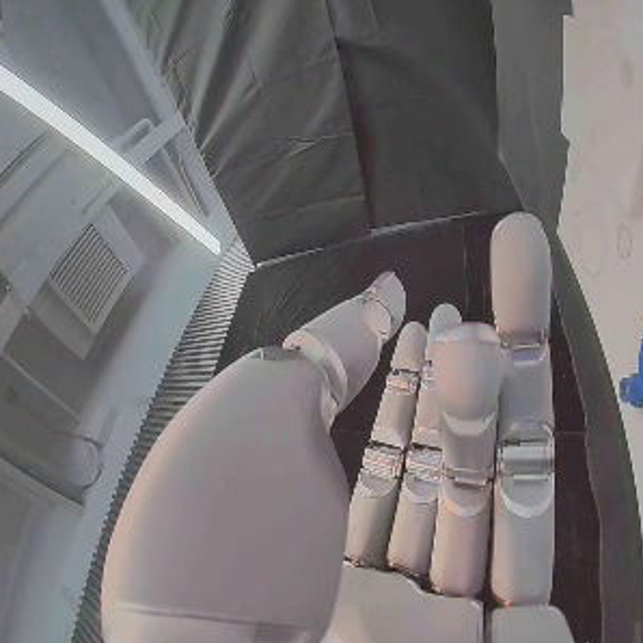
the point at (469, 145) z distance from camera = 0.939 m
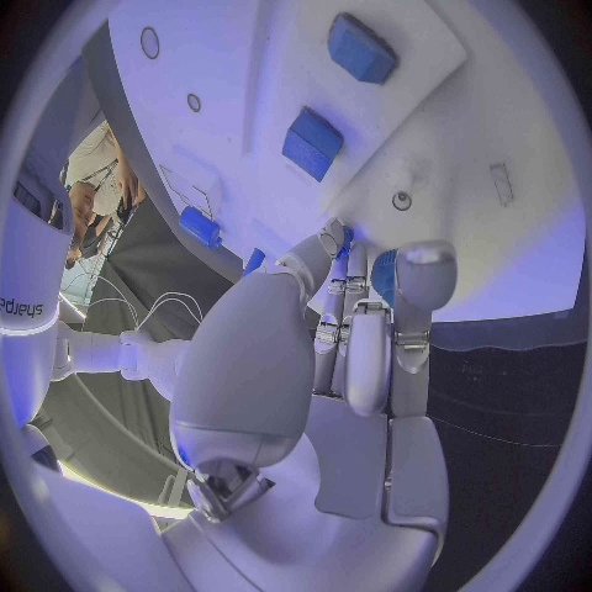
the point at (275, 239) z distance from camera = 0.170 m
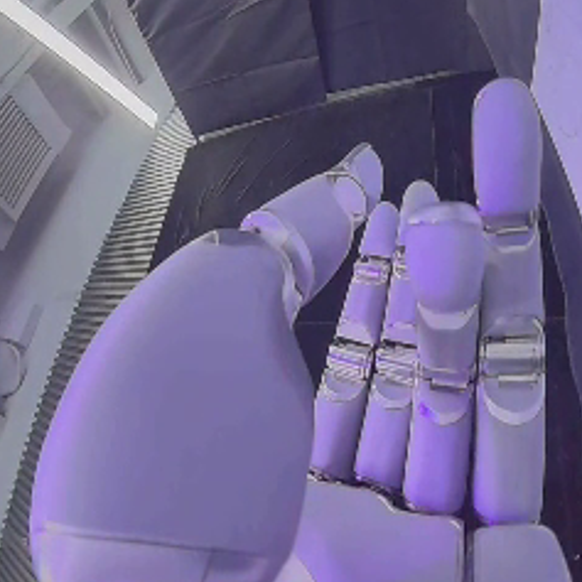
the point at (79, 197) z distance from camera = 1.515 m
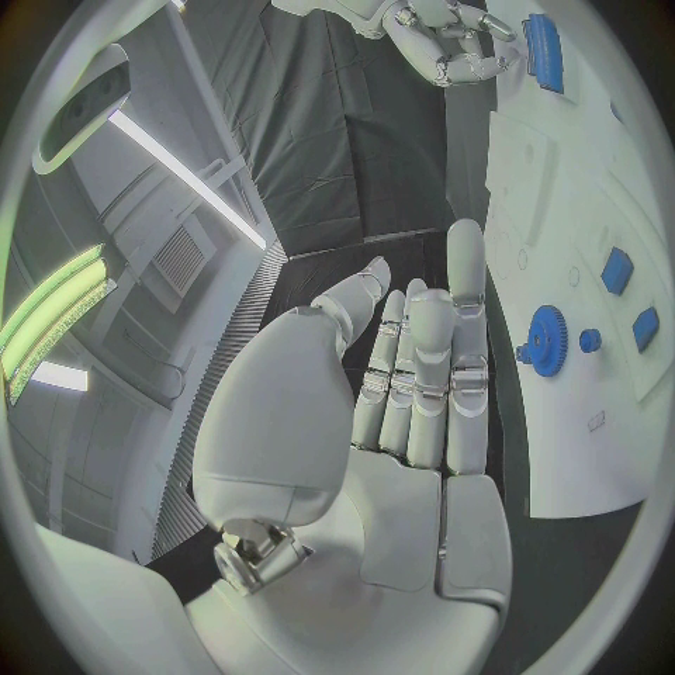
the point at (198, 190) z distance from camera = 0.970 m
